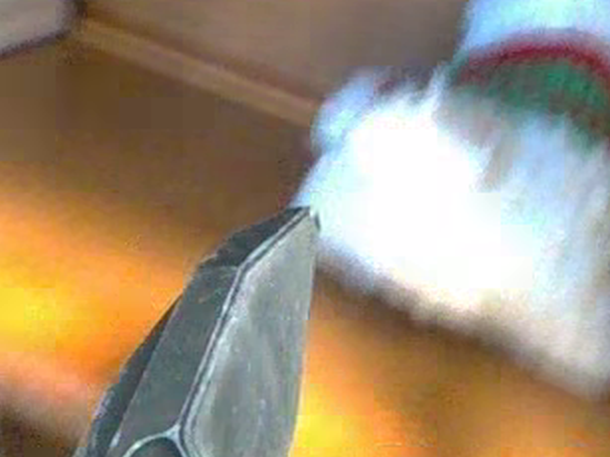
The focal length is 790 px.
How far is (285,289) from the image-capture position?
0.352 feet

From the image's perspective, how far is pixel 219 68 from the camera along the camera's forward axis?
36.6 centimetres

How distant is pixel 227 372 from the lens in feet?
0.28

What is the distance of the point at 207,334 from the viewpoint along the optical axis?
0.09 metres

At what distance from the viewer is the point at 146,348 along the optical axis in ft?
0.29

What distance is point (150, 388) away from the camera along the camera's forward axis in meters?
0.08

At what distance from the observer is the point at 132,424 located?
0.08 m

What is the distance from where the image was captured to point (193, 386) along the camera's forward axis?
8.0 centimetres

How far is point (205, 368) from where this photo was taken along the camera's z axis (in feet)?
0.27
